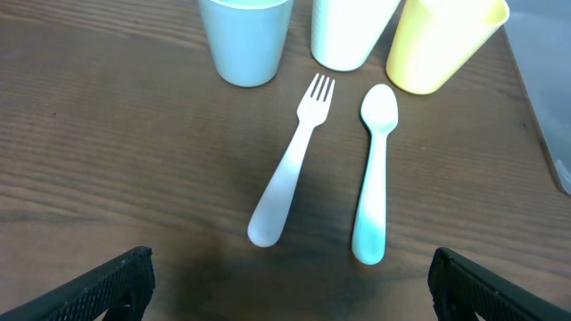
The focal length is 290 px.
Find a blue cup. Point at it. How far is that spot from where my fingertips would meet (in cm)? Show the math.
Where the fingertips would meet: pixel (284, 263), depth ≈ 9.5 cm
Blue cup: pixel (246, 23), depth ≈ 19.7 cm
Ahead = object depth - fingertip depth = 19.7 - 9.5 = 10.2 cm
Right of the fingertips ≈ -2.7 cm
Down from the fingertips ≈ -12.8 cm
Straight-line distance = √(ahead² + right² + down²) = √(10.2² + (-2.7)² + (-12.8)²) = 16.6 cm
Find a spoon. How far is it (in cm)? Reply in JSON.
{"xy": [379, 111], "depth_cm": 25.3}
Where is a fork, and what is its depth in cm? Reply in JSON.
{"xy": [266, 224], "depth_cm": 19.4}
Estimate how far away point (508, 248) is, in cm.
20.7
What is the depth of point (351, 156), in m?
0.235
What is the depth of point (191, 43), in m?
0.286
